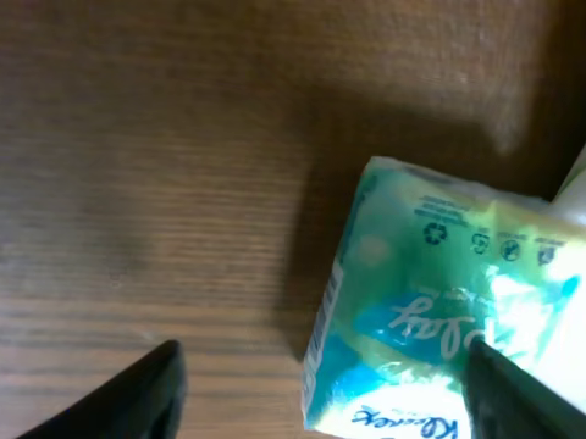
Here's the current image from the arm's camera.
Prompt: so is the packet near x=460, y=260 left of the tool tip or what
Yes or no?
Response: No

Prompt: How far away from the viewer does the packet near x=460, y=260 sit? [m] Digits only.
Response: 0.081

Prompt: What vertical offset, in the gripper frame, lies between the packet near x=460, y=260 and the gripper's approach axis? [m]
Response: up by 0.030

